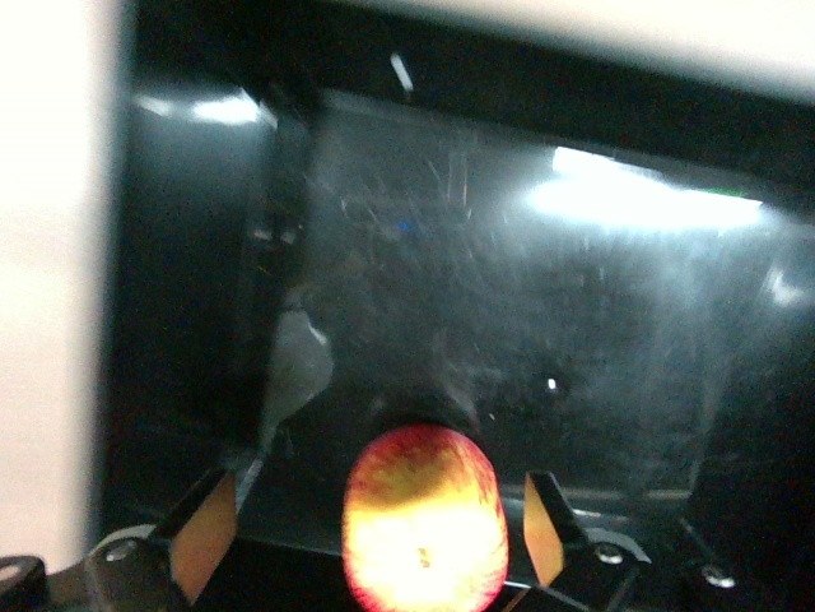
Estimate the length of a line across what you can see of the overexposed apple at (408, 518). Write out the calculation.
Actual size ≈ 6.1 cm
Opposite edges: (343, 518), (504, 518)
Apparent size = 504 - 343 = 161 px
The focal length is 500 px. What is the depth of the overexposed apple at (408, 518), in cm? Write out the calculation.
Depth = focal length * actual size / apparent size = 500 * 6.1 / 161 = 18.9 cm
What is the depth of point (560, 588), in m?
0.09
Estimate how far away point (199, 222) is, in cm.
17.4
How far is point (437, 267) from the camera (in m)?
0.22
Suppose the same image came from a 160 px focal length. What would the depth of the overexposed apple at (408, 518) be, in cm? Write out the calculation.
Depth = focal length * actual size / apparent size = 160 * 6.1 / 161 = 6.1 cm
